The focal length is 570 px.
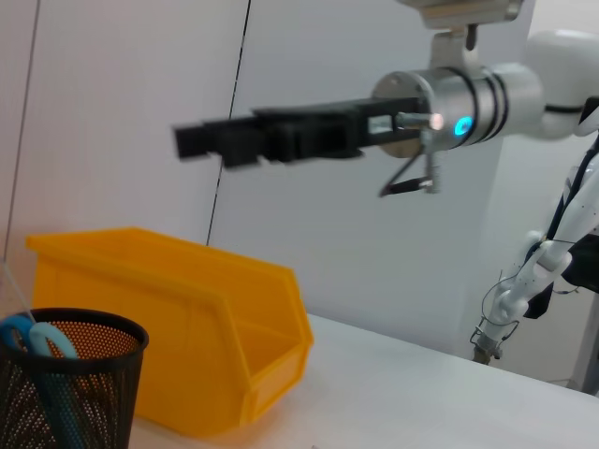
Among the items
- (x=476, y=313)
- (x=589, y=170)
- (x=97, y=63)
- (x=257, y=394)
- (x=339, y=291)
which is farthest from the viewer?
(x=476, y=313)

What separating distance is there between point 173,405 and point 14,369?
166 millimetres

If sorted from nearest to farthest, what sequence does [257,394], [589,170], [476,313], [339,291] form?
[257,394], [339,291], [589,170], [476,313]

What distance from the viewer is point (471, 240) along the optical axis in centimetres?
79.4

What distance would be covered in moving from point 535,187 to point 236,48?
1.97 metres

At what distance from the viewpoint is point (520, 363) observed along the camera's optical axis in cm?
263.7

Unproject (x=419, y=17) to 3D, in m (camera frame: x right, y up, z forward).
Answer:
(0.174, 0.290, 0.793)

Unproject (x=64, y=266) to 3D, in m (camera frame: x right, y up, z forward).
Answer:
(-0.182, -0.031, 0.455)

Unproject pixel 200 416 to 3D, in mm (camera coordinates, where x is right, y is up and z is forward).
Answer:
(-69, -142, 430)

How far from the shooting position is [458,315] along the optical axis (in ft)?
2.65

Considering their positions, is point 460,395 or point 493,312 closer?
point 460,395

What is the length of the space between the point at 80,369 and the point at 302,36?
66.9cm

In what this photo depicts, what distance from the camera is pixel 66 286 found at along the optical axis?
0.46m

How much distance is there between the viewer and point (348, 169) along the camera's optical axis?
0.84 meters

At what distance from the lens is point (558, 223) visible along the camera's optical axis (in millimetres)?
2001

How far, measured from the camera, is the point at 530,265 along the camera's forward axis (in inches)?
74.56

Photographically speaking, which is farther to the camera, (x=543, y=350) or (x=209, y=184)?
(x=543, y=350)

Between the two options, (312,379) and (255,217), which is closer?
(312,379)

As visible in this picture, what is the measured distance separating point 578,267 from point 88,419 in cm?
194.2

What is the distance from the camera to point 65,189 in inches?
22.70

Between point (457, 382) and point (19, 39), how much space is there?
0.58m

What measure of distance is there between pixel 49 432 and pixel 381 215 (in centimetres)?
59.9

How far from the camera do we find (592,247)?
191.1 cm
